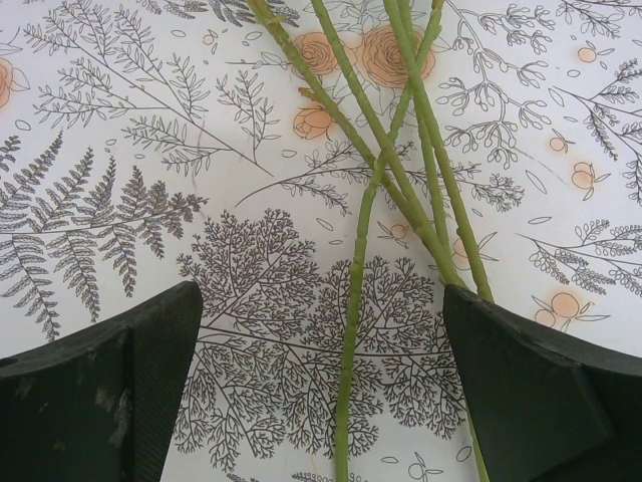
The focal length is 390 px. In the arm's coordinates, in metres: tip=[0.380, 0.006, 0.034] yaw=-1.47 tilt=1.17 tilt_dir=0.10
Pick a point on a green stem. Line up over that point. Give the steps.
Green stem: at (422, 104)
Spot straight below the gripper: (320, 300)
Error right in the picture ≈ 0.047 m
Error up in the picture ≈ 0.090 m
Picture right, in the arm's axes = (cos(yaw), sin(yaw)) = (cos(-1.47), sin(-1.47)) = (0.101, -0.995)
Picture up, in the arm's axes = (-sin(yaw), cos(yaw)) = (0.995, 0.101)
Move = error right * picture right + error up * picture up = 0.047 * (0.101, -0.995) + 0.090 * (0.995, 0.101) = (0.094, -0.038) m
Target = tip + move = (0.380, 0.006) + (0.094, -0.038) = (0.474, -0.032) m
Length of the move = sqrt(0.094^2 + (-0.038)^2) = 0.101 m
Lined up to begin with (within 0.02 m)? 0.101 >= 0.02, so no
